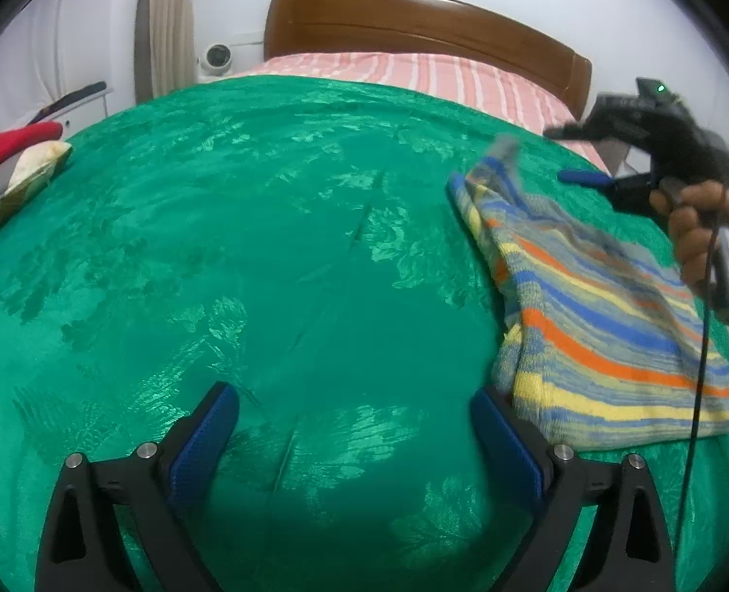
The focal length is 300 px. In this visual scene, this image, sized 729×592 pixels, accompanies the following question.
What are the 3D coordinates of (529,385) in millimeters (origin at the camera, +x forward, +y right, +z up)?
(93, 60, -32)

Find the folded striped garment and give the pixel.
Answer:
(602,333)

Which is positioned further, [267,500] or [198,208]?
[198,208]

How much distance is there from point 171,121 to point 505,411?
0.488 meters

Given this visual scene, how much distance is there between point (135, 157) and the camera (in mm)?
220

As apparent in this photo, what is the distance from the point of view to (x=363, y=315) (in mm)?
126

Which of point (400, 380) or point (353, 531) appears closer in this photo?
point (353, 531)

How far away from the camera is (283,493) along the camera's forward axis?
0.241ft

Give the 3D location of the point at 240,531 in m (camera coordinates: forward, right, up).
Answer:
(0.062, -0.036, -0.069)

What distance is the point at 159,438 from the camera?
0.242 ft

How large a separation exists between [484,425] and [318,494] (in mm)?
60

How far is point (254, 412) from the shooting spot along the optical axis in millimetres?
89

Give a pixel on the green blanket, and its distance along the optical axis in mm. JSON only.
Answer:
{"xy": [241, 256], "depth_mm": 137}

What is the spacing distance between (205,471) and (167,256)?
0.112 metres

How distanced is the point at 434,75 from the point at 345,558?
4.755ft

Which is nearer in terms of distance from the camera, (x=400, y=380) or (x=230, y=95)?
(x=400, y=380)

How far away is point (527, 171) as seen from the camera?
35.9cm

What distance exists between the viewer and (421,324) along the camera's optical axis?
5.01 inches

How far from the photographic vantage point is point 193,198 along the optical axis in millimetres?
169
